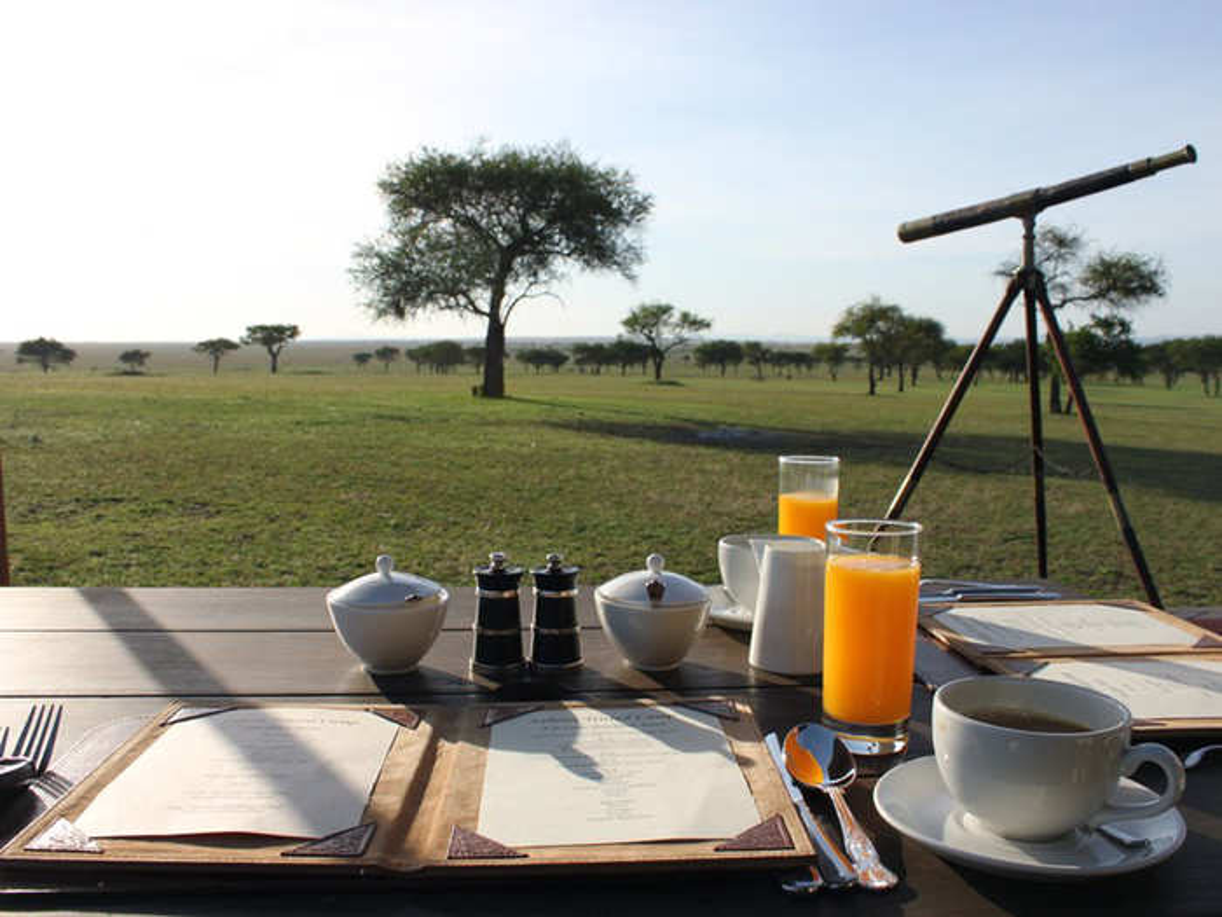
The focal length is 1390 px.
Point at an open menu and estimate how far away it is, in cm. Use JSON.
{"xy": [426, 790], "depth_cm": 72.8}
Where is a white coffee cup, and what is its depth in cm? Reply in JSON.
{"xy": [1041, 757], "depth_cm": 65.7}
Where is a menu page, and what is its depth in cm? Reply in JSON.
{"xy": [248, 774], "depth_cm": 73.7}
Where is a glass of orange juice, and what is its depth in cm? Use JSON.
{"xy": [870, 631], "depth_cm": 81.7}
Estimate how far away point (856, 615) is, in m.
0.829
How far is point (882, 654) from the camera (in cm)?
80.9
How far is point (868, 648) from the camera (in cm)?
81.1
